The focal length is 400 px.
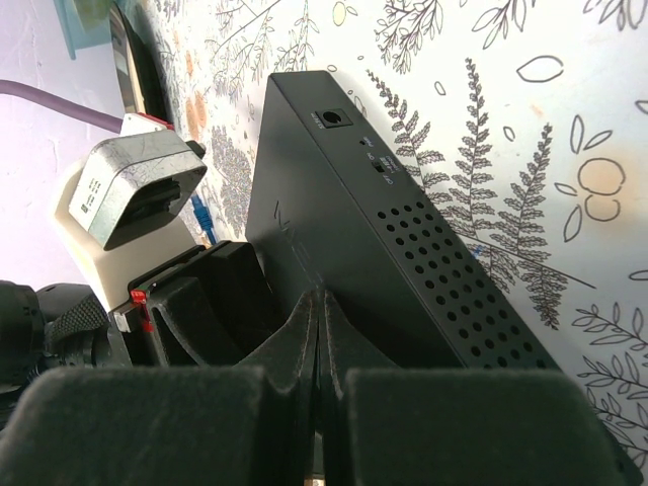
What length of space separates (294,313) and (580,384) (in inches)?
3.02

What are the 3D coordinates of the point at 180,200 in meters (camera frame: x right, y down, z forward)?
(-0.065, -0.021, 0.179)

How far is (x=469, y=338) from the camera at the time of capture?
98 mm

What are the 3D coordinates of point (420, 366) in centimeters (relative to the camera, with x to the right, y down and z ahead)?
(2.6, 3.2, 10.9)

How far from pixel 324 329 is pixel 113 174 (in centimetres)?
9.7

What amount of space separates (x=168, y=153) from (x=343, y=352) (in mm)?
114

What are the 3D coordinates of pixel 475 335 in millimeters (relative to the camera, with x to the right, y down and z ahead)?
(38, 22, 99)

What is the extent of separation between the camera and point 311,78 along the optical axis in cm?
14.8

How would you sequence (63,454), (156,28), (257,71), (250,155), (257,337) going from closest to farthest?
(63,454), (257,337), (257,71), (250,155), (156,28)

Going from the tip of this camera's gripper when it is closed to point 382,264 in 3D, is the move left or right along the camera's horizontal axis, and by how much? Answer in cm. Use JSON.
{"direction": "right", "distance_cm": 1.8}

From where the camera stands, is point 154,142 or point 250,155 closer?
point 154,142

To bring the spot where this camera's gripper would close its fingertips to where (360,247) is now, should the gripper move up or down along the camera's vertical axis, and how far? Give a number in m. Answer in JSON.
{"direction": "up", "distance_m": 0.019}

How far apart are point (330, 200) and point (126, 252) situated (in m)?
0.10

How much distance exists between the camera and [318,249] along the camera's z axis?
5.80 inches

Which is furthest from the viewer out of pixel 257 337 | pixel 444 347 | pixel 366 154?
pixel 257 337

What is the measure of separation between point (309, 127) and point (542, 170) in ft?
0.23

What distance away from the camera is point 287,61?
0.604ft

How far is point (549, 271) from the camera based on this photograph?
0.316 ft

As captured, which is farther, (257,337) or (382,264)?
(257,337)

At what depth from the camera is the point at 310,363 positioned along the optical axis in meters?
0.08

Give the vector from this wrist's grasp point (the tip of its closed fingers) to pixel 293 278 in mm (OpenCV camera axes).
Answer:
(-13, -5, 29)

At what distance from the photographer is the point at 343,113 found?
0.14 metres

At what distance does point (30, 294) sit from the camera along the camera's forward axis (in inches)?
7.88

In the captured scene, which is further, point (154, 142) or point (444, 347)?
point (154, 142)

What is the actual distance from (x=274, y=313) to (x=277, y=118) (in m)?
0.10

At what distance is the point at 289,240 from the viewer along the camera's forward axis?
170mm

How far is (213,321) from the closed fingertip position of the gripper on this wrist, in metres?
0.05
